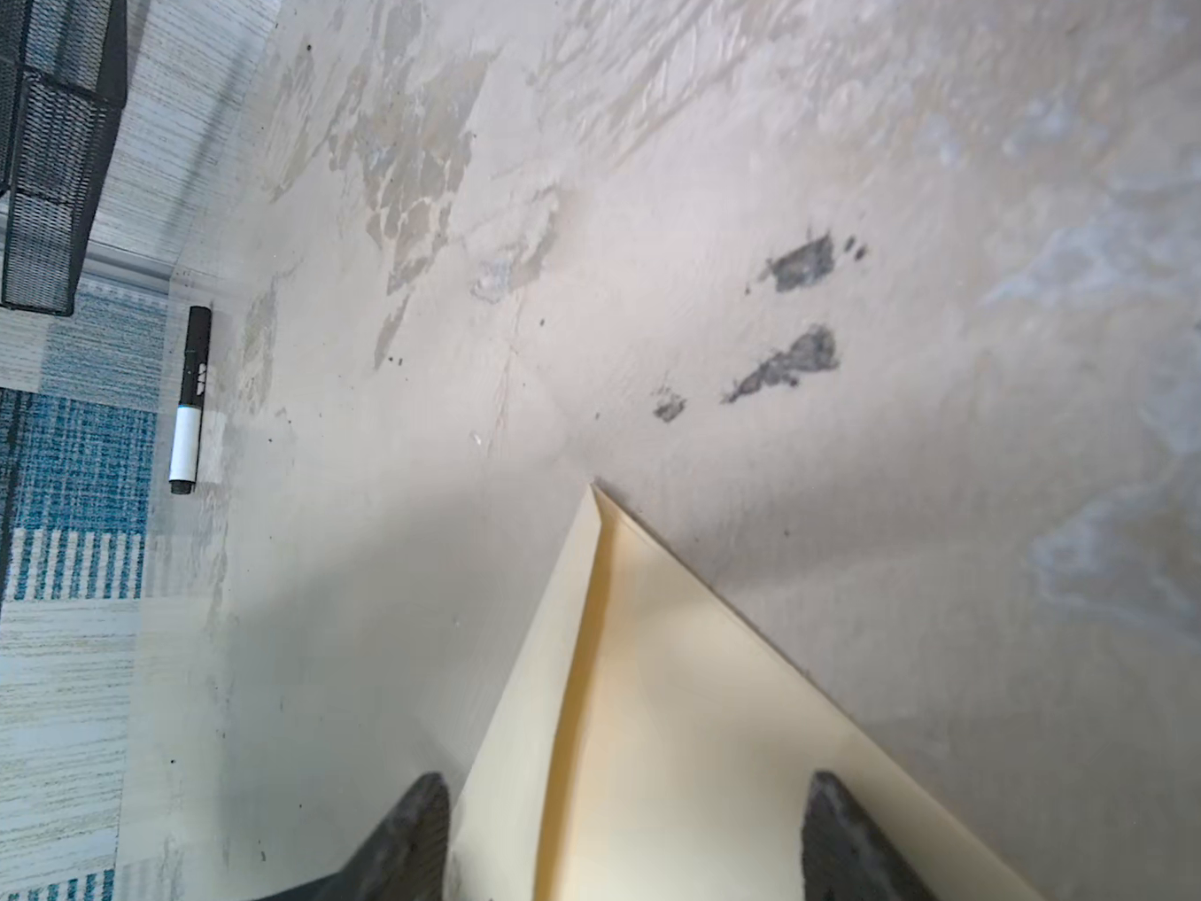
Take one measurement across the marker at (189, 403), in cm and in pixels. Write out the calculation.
True size ≈ 14.7 cm
Edge pixels: (181, 493), (199, 305)
Size in the image = √((199 − 181)² + (493 − 305)²) = 189 px
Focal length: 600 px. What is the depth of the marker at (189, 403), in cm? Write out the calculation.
Distance = focal length × true size ÷ size in the image = 600 × 14.7 ÷ 189 = 46.7 cm
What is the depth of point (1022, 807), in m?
0.082
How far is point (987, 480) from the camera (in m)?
0.089
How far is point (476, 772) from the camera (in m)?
0.170
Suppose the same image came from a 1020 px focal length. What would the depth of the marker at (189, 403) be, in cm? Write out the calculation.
Distance = focal length × true size ÷ size in the image = 1020 × 14.7 ÷ 189 = 79.3 cm
